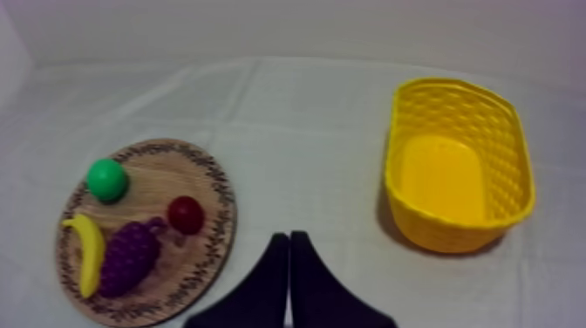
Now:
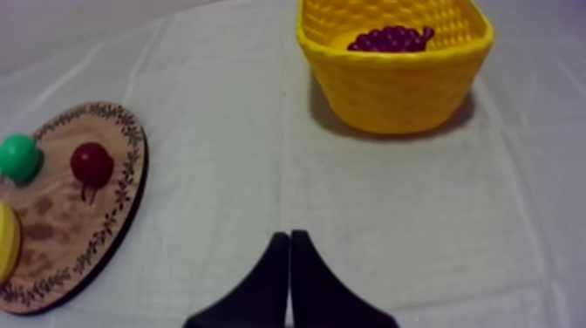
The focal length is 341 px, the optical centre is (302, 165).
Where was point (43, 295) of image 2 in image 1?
[134, 317]
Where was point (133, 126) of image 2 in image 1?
[224, 185]
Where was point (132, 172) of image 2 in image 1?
[222, 232]
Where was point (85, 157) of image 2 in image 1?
[182, 211]
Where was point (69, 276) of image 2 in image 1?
[160, 308]
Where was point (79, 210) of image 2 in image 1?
[168, 249]
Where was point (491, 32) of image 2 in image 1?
[531, 204]
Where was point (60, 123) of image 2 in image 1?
[148, 151]
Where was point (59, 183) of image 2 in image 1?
[147, 215]
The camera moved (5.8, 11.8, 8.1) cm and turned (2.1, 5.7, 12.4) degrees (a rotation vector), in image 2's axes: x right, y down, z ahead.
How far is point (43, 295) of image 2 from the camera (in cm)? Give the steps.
In image 1: (134, 317)
Lens distortion: too large to triangulate
Estimated depth ≈ 24.6 cm
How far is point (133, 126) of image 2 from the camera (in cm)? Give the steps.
In image 1: (224, 185)
Lens distortion: too large to triangulate
Estimated depth ≈ 36.7 cm
